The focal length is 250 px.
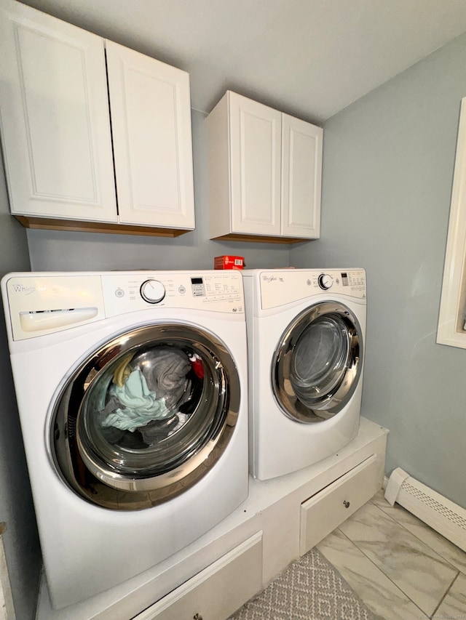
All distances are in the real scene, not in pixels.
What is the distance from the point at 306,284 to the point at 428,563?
1394 mm

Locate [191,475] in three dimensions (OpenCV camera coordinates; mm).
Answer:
(-145, 583, 869)

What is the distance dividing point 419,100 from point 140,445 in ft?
6.56

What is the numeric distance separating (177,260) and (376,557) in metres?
1.89

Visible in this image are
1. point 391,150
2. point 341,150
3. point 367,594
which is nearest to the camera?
point 367,594

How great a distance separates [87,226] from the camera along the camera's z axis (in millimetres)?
1279

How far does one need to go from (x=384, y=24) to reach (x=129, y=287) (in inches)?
59.3

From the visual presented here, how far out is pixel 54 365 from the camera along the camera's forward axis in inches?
24.8

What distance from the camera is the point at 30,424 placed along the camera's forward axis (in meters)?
0.62

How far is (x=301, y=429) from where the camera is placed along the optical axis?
1129mm

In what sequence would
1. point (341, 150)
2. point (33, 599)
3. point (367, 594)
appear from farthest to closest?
1. point (341, 150)
2. point (367, 594)
3. point (33, 599)

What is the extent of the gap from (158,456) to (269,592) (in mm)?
804

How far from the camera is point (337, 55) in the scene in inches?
46.6

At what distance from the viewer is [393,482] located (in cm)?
140

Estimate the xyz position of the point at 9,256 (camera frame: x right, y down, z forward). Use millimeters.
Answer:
(-782, -186, 864)

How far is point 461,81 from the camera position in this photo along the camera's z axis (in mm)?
1091

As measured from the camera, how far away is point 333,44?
3.70 ft

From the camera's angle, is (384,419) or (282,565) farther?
(384,419)

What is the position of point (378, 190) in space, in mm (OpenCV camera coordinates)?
(841, -695, 1432)

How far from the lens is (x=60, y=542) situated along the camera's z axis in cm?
68

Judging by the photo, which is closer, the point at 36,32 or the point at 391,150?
the point at 36,32

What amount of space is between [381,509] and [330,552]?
41 cm
